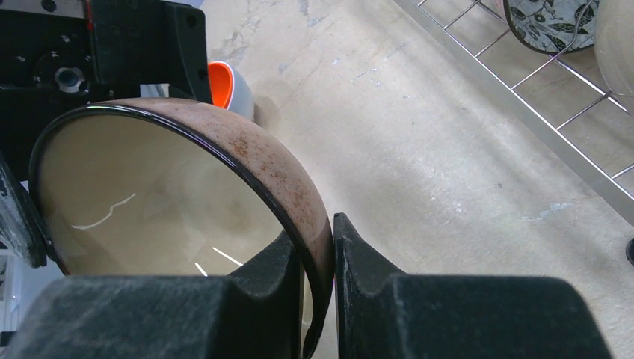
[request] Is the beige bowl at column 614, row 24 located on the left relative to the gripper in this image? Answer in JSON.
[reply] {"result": false}
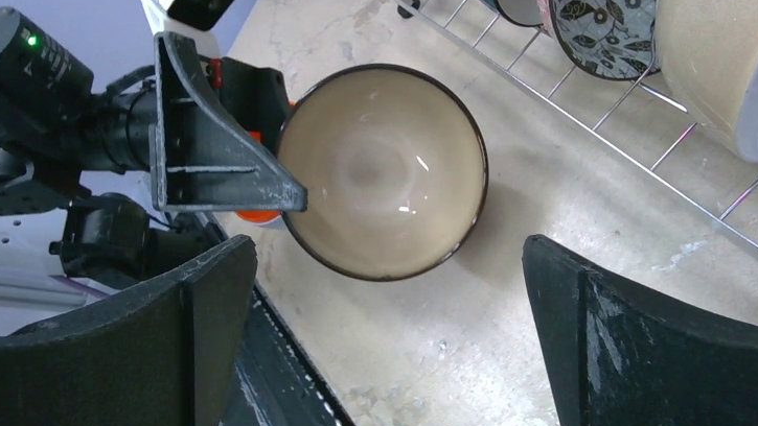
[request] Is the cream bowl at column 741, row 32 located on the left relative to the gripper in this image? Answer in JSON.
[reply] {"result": false}
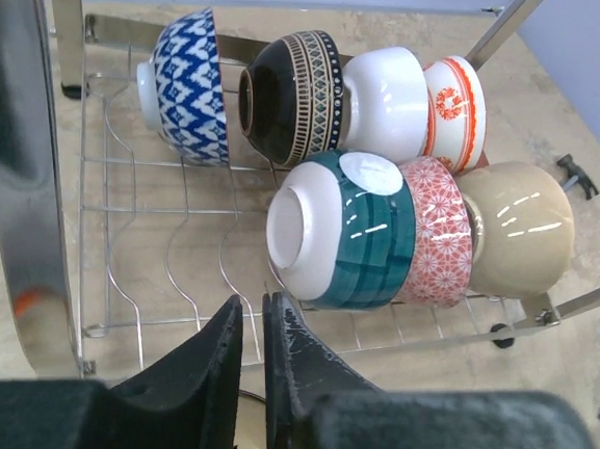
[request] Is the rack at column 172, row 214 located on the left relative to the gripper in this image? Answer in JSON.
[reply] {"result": true}
